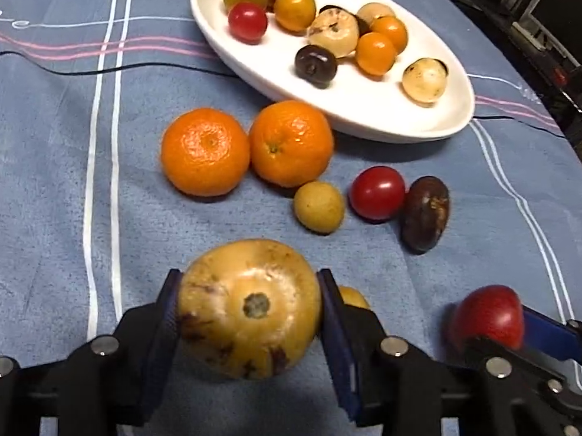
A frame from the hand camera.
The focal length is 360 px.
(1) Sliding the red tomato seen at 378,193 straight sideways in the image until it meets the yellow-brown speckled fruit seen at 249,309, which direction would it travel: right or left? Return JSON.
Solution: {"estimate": "left"}
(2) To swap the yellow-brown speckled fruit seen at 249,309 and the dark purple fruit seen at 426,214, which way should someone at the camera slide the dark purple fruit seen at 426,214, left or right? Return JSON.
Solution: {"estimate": "left"}
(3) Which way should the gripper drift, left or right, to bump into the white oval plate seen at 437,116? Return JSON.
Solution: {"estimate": "right"}
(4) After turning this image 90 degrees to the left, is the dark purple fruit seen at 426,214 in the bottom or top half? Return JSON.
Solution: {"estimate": "top"}
